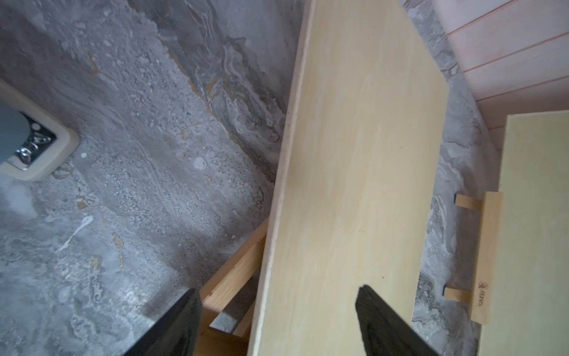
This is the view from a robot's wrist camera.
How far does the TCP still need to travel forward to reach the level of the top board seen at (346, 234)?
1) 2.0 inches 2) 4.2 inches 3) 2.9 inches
3)

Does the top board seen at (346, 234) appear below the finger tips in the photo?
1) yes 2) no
2)

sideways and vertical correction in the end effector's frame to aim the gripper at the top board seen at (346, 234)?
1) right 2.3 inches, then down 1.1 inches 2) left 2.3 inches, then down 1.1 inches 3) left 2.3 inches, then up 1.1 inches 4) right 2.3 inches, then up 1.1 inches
1)

